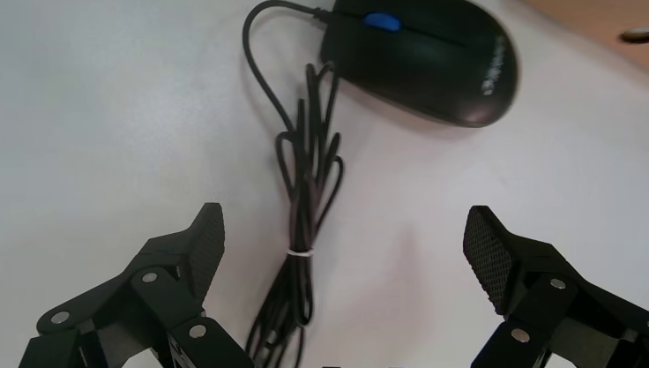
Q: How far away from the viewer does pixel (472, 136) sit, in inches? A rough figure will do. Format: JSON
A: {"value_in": 9}
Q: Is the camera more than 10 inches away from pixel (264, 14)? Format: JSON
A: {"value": false}
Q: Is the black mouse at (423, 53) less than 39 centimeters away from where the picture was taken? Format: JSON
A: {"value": true}
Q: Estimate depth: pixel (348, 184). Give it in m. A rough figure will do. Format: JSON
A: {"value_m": 0.21}
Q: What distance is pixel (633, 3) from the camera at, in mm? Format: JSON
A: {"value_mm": 209}
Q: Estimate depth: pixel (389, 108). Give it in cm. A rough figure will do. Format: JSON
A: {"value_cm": 21}
